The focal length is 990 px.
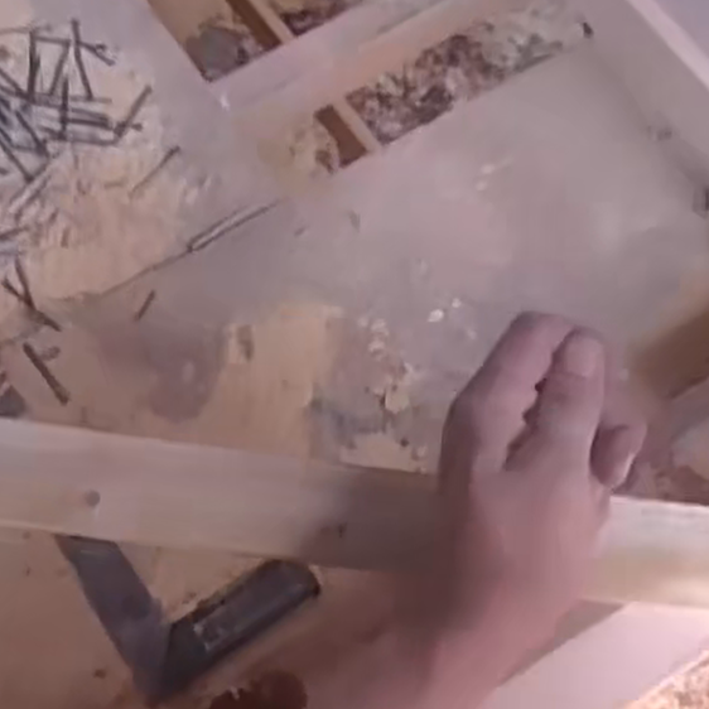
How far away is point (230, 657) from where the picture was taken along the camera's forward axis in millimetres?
510

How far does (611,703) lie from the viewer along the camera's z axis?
4.173ft

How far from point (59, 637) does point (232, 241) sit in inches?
10.54

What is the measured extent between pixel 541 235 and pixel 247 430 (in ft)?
0.745

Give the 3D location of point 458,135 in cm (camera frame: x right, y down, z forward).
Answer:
(6.9, -14.5, 68.3)

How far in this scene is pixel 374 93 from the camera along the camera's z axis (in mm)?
1711

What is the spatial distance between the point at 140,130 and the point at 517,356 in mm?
390

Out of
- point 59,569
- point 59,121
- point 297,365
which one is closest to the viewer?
point 59,569

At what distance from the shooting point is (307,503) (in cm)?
41.7

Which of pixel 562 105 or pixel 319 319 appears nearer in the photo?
pixel 319 319

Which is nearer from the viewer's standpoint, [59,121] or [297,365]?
[297,365]

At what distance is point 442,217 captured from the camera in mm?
653

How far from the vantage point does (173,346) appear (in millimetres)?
598

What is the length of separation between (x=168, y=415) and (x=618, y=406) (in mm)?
286

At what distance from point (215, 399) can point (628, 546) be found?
0.261 meters

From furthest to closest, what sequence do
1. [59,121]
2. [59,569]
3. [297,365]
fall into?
1. [59,121]
2. [297,365]
3. [59,569]

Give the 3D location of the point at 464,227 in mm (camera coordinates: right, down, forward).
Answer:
(70, -80, 650)

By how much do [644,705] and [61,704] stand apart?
0.974 metres

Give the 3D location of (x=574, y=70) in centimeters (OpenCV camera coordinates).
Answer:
(14.9, -19.2, 69.9)

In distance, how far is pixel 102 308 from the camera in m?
0.609

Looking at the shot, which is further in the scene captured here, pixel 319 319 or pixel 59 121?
pixel 59 121

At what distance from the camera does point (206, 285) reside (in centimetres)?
62.0

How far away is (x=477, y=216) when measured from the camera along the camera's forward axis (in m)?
0.654
